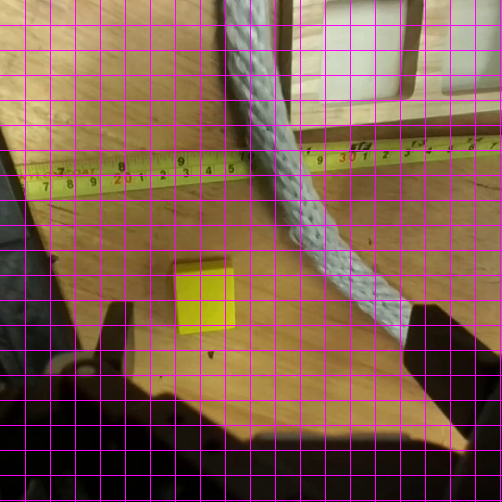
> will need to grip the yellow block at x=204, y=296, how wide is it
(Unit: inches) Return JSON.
{"estimate_in": 1.1}
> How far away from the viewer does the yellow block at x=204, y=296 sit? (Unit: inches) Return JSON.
{"estimate_in": 9.1}
